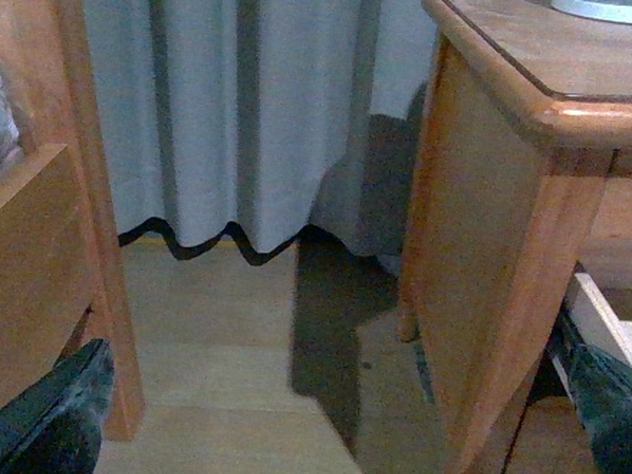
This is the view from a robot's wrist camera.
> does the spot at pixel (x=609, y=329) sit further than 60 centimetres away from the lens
No.
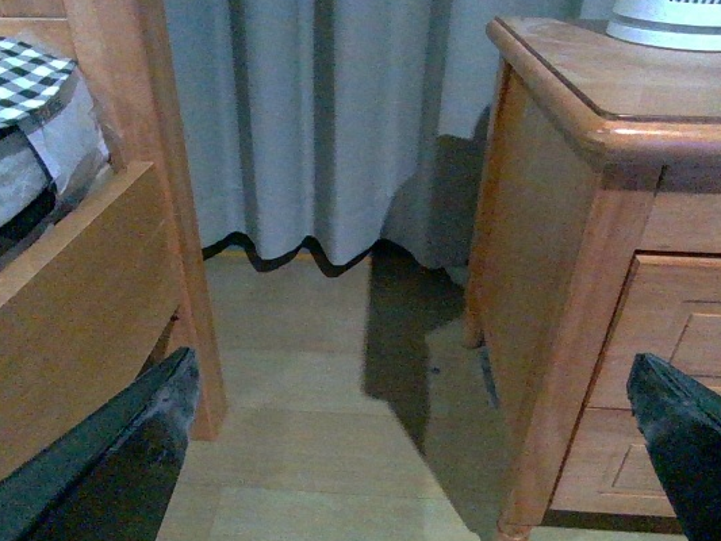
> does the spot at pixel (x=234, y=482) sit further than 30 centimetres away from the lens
Yes.
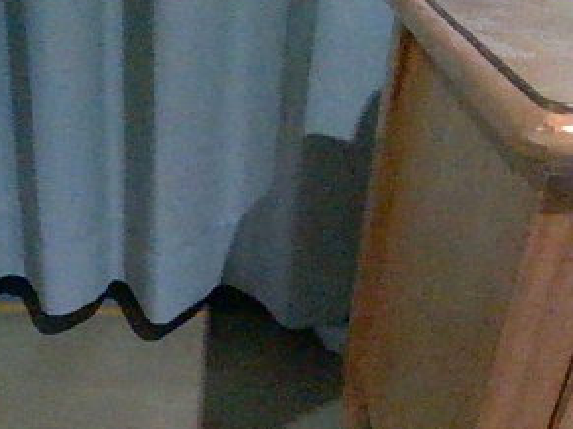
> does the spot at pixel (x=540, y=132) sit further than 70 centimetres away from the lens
No.
